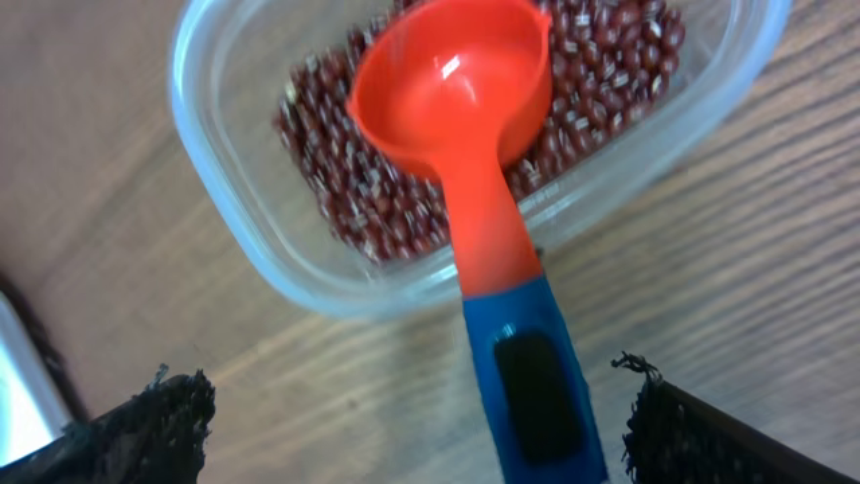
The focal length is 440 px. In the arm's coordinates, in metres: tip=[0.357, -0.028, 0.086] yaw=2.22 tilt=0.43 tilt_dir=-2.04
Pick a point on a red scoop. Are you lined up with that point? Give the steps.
Red scoop: at (452, 92)
Where the gripper would land: (471, 311)
Offset right in the image ≈ -0.005 m
Offset up in the image ≈ 0.085 m
Image right, in the arm's axes = (cos(yaw), sin(yaw)) = (cos(2.22), sin(2.22)) = (-0.605, 0.797)
Image up, in the arm's axes = (-sin(yaw), cos(yaw)) = (-0.797, -0.605)
Move = offset right · image right + offset up · image up = -0.005 · (-0.605, 0.797) + 0.085 · (-0.797, -0.605) = (-0.065, -0.055) m
Goal = tip + move = (0.357, -0.028) + (-0.065, -0.055) = (0.292, -0.083) m
Length of the move = √((-0.065)² + (-0.055)²) = 0.085 m
Lined up (within 0.02 m)? 0.085 ≥ 0.02, so no
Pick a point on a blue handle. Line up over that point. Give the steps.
Blue handle: at (532, 385)
Where the gripper would land: (471, 311)
Offset right in the image ≈ 0.022 m
Offset up in the image ≈ 0.004 m
Image right, in the arm's axes = (cos(yaw), sin(yaw)) = (cos(2.22), sin(2.22)) = (-0.605, 0.797)
Image up, in the arm's axes = (-sin(yaw), cos(yaw)) = (-0.797, -0.605)
Move = offset right · image right + offset up · image up = 0.022 · (-0.605, 0.797) + 0.004 · (-0.797, -0.605) = (-0.016, 0.015) m
Goal = tip + move = (0.357, -0.028) + (-0.016, 0.015) = (0.341, -0.013) m
Length of the move = √((-0.016)² + 0.015²) = 0.022 m
Lined up before moving (within 0.02 m)? 0.022 ≥ 0.02, so no
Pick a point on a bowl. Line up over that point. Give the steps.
Bowl: at (243, 38)
Where the gripper would land: (471, 311)
Offset right in the image ≈ -0.067 m
Offset up in the image ≈ 0.096 m
Image right, in the arm's axes = (cos(yaw), sin(yaw)) = (cos(2.22), sin(2.22)) = (-0.605, 0.797)
Image up, in the arm's axes = (-sin(yaw), cos(yaw)) = (-0.797, -0.605)
Move = offset right · image right + offset up · image up = -0.067 · (-0.605, 0.797) + 0.096 · (-0.797, -0.605) = (-0.036, -0.111) m
Goal = tip + move = (0.357, -0.028) + (-0.036, -0.111) = (0.321, -0.139) m
Length of the move = √((-0.036)² + (-0.111)²) = 0.117 m
Lined up before moving (within 0.02 m)? 0.117 ≥ 0.02, so no
